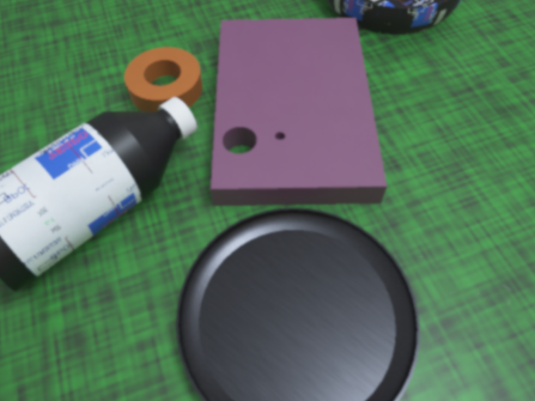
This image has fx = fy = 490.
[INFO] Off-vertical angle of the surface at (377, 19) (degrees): 8 degrees
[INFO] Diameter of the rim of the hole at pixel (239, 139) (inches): 1.0in
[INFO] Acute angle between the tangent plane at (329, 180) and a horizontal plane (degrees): 1 degree
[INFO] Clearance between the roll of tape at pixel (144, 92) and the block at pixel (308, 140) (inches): 0.6in
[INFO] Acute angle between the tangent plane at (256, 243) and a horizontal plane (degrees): 1 degree
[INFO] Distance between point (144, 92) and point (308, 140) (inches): 5.7in
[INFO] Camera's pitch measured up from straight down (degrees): 32 degrees
